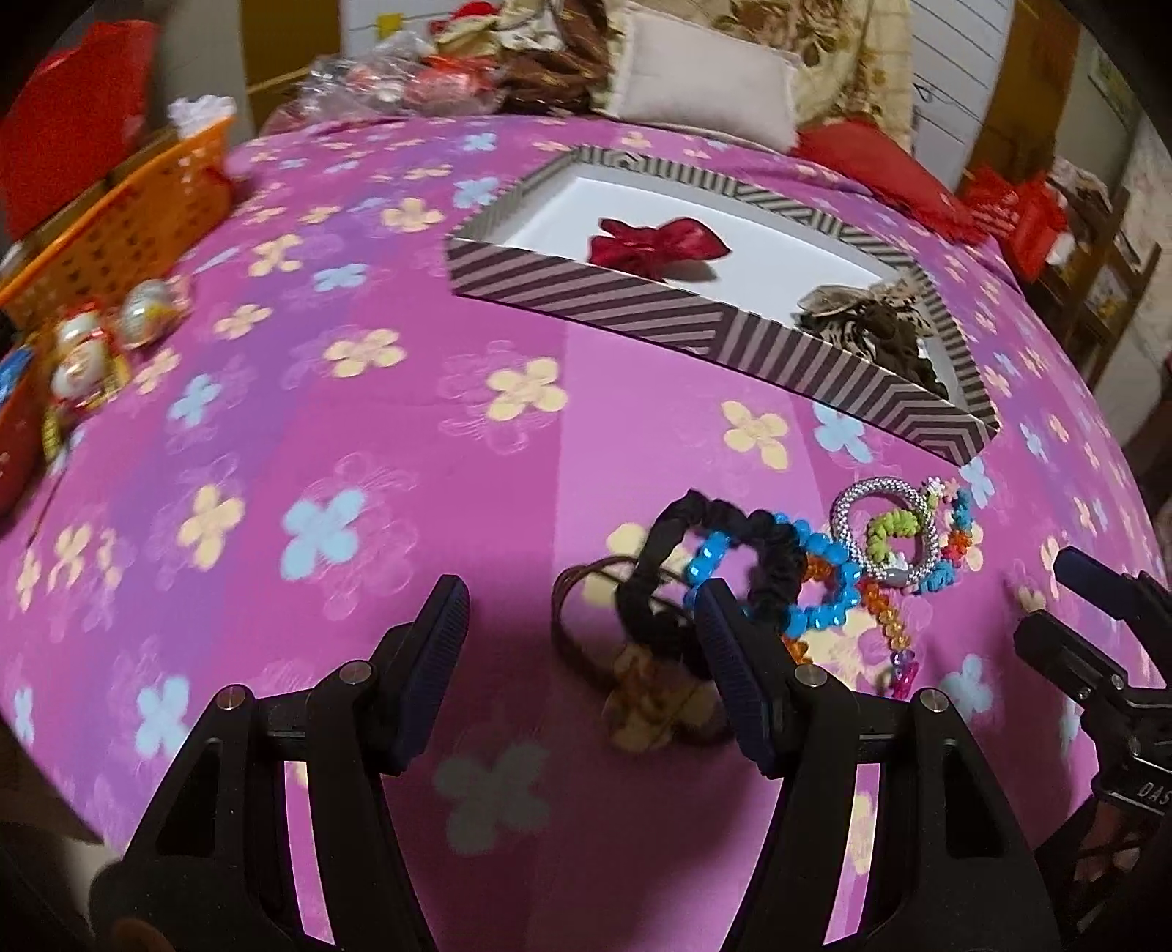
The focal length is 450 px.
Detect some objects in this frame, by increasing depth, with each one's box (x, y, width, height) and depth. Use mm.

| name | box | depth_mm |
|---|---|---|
| brown hair tie | [551, 555, 181, 191] | 133 |
| colorful bead bracelet | [859, 579, 60, 121] | 135 |
| black scrunchie | [615, 490, 190, 190] | 138 |
| blue bead bracelet | [683, 531, 49, 79] | 152 |
| colorful bead bracelet | [916, 488, 57, 106] | 165 |
| colorful bead bracelet | [866, 507, 55, 61] | 167 |
| silver bracelet | [830, 477, 111, 110] | 175 |
| striped box | [446, 146, 554, 320] | 201 |
| brown scrunchie | [798, 300, 151, 100] | 219 |
| red hair bow | [588, 217, 142, 63] | 232 |
| red pillow | [792, 119, 195, 124] | 560 |

